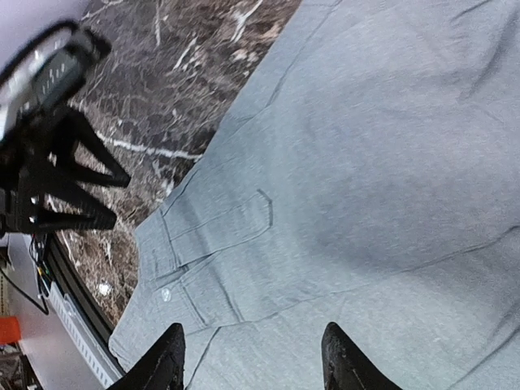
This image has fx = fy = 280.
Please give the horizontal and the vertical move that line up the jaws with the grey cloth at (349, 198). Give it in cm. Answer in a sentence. Correction is 5.9 cm right and 1.5 cm up.
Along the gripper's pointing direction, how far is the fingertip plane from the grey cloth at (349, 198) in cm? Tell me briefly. About 8.6 cm along the axis.
